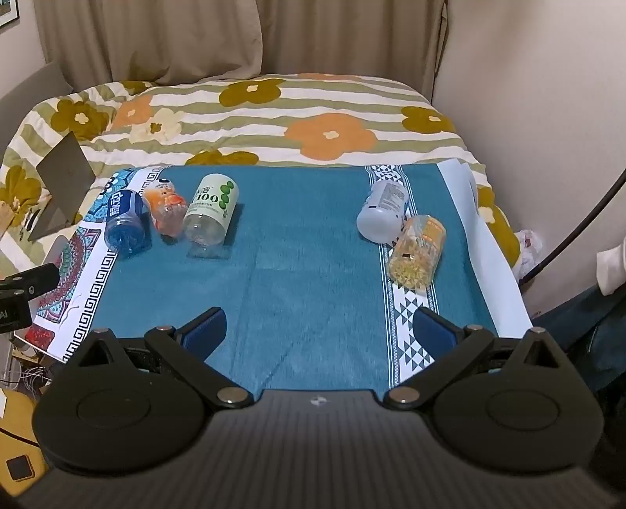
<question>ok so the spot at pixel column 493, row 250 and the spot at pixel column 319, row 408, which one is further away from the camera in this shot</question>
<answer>The spot at pixel column 493, row 250</answer>
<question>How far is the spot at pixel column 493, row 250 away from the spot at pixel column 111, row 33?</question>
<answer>Around 1841 mm</answer>
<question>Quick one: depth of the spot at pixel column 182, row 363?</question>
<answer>Around 67 mm</answer>
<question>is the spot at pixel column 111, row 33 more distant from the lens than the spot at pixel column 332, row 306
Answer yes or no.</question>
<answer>Yes</answer>
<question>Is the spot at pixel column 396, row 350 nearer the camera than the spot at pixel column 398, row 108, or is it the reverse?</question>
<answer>The spot at pixel column 396, row 350</answer>
